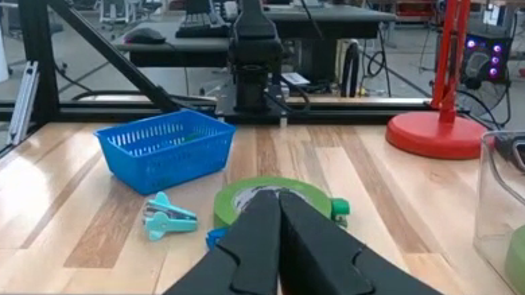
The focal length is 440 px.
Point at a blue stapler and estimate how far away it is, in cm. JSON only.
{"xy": [168, 218], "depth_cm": 43.4}
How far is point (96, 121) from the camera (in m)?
0.767
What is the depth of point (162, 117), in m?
0.614
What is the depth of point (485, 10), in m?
4.463
